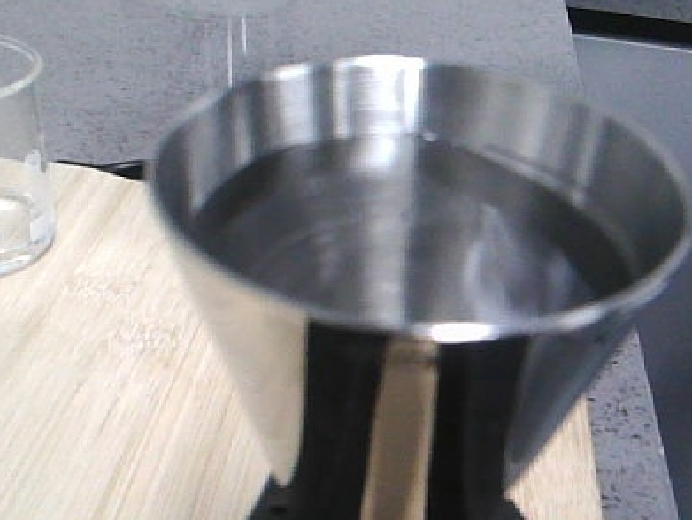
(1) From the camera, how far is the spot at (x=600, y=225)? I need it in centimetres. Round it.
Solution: 10 cm
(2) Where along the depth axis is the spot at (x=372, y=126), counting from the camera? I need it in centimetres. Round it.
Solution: 10 cm
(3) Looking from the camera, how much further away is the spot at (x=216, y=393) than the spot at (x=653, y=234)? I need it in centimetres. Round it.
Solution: 15 cm
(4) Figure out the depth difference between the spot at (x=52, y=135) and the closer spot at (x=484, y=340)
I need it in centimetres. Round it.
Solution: 33 cm
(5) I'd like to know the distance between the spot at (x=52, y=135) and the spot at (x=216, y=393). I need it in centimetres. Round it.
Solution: 20 cm
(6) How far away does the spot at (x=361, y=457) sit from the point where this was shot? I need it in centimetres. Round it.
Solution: 8 cm
